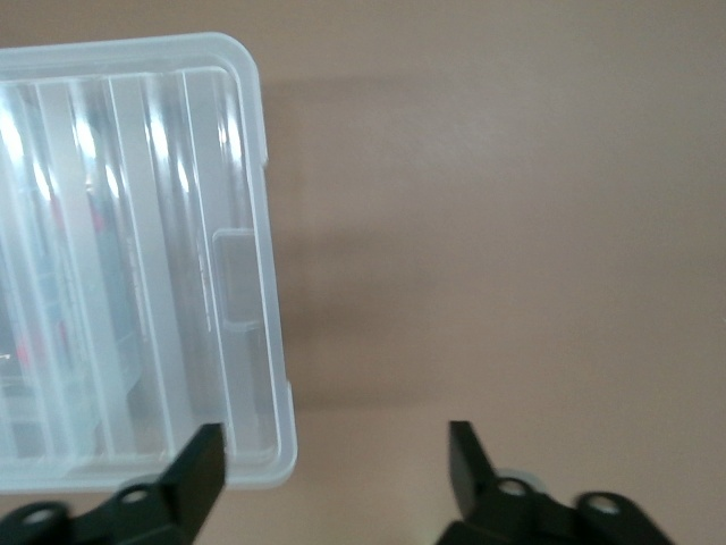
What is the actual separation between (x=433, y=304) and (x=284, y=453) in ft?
0.84

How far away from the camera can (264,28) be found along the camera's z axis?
498mm

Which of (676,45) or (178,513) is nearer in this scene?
(178,513)

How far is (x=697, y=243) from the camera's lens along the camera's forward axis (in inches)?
20.80

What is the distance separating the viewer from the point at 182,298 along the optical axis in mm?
481

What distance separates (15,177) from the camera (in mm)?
451

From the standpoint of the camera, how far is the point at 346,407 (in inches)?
23.19

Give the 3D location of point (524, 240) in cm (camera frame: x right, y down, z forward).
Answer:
(19.4, -4.2, 53.7)

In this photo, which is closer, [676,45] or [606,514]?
[606,514]

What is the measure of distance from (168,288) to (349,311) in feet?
0.71

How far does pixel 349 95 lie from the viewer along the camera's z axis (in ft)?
1.68

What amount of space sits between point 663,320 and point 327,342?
0.43 meters

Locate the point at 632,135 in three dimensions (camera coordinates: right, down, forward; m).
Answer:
(0.311, -0.161, 0.507)

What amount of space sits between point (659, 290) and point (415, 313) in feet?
1.00

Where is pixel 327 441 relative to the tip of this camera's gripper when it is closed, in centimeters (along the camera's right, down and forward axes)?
(-4.2, 16.9, 43.6)

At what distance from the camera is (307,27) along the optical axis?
49.7 cm

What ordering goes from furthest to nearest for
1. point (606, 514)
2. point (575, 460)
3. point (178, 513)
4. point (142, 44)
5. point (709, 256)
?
point (575, 460) > point (709, 256) > point (142, 44) > point (178, 513) > point (606, 514)

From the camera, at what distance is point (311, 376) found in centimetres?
58.2

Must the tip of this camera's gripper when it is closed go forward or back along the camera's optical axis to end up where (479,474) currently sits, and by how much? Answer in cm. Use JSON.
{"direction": "back", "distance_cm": 4.8}

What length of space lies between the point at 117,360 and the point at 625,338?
620mm

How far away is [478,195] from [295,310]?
269mm

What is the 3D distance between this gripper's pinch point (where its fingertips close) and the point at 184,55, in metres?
0.34

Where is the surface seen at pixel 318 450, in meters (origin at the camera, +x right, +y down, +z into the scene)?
(-0.066, 0.242, 0.603)

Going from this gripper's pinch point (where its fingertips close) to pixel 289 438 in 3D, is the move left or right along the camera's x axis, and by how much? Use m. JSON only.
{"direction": "left", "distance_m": 0.060}

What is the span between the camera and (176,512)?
0.11 meters

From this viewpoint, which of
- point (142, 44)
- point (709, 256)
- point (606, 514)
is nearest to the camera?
point (606, 514)
